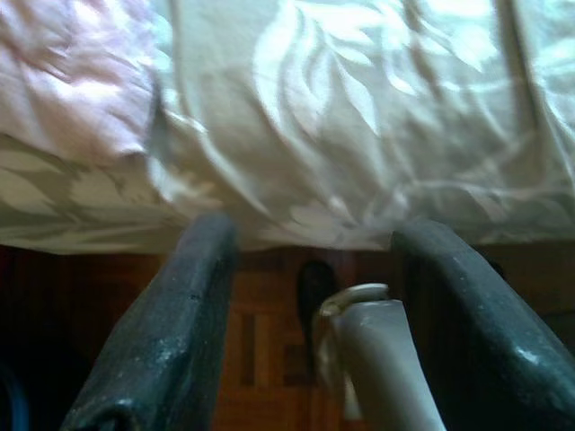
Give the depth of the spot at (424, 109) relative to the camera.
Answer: 9.2 inches.
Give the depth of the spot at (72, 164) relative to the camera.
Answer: 9.5 inches.
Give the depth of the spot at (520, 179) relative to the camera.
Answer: 10.0 inches.
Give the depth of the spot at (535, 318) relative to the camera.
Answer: 2.4 inches.
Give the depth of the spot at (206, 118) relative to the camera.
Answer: 9.1 inches.
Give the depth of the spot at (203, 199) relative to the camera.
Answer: 10.3 inches.
